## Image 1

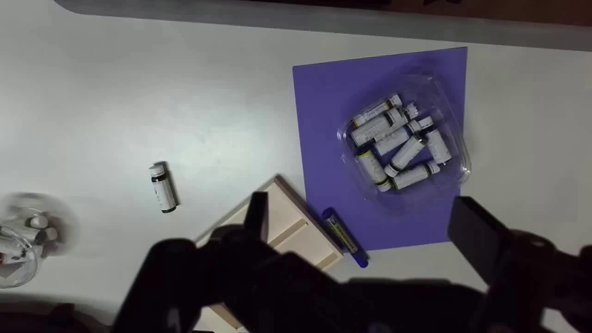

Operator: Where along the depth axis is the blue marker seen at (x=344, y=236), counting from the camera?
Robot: Approximately 22.8 in.
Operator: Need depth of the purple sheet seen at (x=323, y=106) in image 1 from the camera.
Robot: That's 20.7 in.
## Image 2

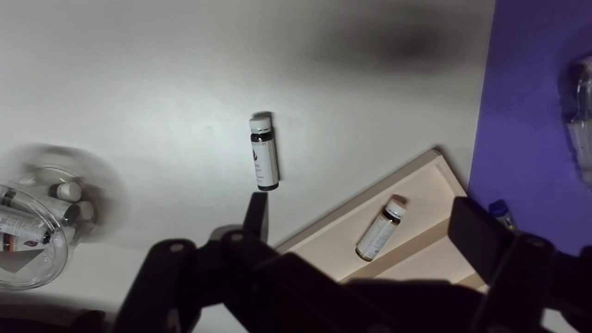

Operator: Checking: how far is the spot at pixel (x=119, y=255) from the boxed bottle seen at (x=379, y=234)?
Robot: It's about 12.6 in.
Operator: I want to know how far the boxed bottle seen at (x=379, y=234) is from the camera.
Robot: 15.2 in, roughly.
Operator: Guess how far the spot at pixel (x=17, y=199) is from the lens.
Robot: The spot at pixel (x=17, y=199) sits about 12.5 in away.
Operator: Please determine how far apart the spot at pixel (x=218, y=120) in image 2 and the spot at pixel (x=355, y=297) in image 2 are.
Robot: About 12.4 in.
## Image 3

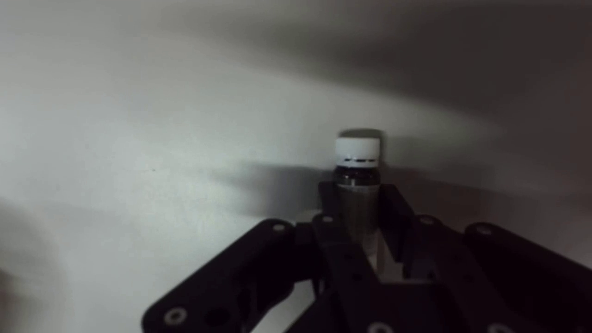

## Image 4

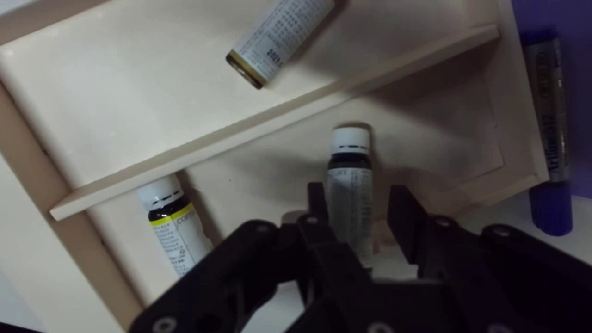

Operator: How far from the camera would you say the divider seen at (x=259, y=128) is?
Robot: The divider seen at (x=259, y=128) sits about 6.7 in away.
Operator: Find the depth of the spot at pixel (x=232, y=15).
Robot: Roughly 6.9 in from the viewpoint.
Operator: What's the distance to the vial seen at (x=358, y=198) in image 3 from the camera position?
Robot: The camera is 6.2 in from the vial seen at (x=358, y=198) in image 3.
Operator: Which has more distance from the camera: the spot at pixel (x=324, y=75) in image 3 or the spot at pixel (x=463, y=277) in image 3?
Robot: The spot at pixel (x=324, y=75) in image 3 lies farther out.
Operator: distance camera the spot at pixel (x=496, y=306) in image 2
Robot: Approximately 3.0 in.
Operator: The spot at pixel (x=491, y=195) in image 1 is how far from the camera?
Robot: The spot at pixel (x=491, y=195) in image 1 sits about 22.8 in away.
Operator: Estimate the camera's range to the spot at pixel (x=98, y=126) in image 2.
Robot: The depth is 14.4 in.
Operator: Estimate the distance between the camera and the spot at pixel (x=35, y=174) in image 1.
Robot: Roughly 22.0 in from the viewpoint.
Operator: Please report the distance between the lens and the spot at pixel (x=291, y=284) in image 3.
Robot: It's roughly 4.8 in from the lens.
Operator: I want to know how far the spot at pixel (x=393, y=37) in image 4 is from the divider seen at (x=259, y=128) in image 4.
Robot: It comes to 3.5 in.
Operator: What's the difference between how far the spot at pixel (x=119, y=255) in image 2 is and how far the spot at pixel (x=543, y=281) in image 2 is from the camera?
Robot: About 13.2 in.
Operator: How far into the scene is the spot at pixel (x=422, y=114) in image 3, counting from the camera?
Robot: It's 6.9 in away.
